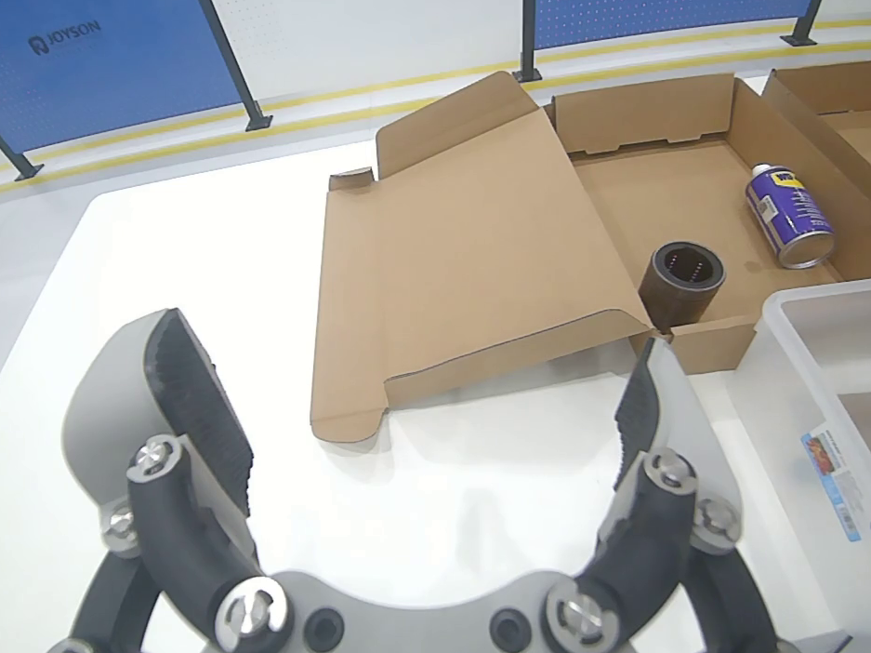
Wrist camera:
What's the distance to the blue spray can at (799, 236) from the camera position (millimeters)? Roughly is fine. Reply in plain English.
Depth: 360mm.

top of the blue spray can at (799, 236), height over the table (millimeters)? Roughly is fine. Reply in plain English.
Its top is 48mm up.

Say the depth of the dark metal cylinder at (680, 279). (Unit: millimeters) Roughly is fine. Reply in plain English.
About 341mm from the camera.

